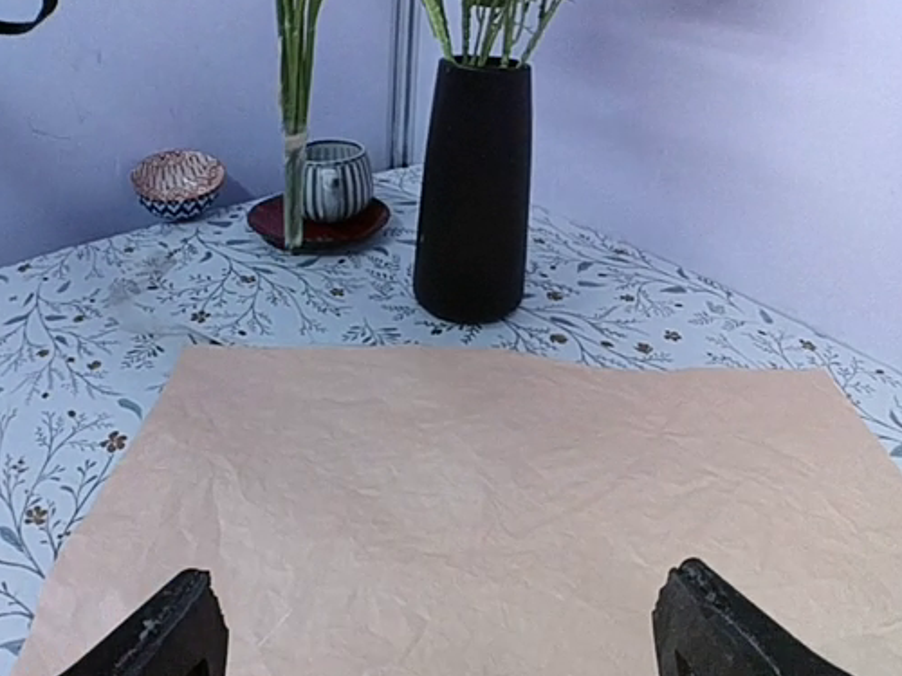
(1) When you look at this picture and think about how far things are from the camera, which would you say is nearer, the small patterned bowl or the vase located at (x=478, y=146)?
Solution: vase
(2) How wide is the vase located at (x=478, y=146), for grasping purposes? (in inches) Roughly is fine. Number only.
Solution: 3
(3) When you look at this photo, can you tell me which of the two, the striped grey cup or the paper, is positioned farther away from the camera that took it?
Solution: striped grey cup
